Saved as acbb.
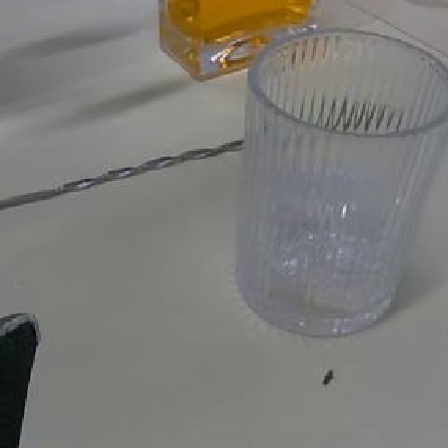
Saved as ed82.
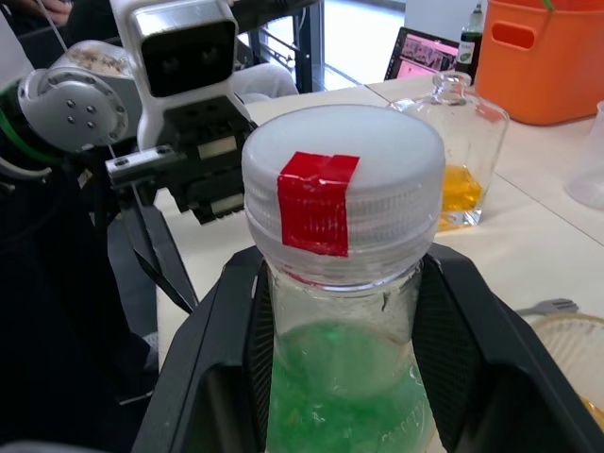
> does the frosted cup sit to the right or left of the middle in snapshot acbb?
right
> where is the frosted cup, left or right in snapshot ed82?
right
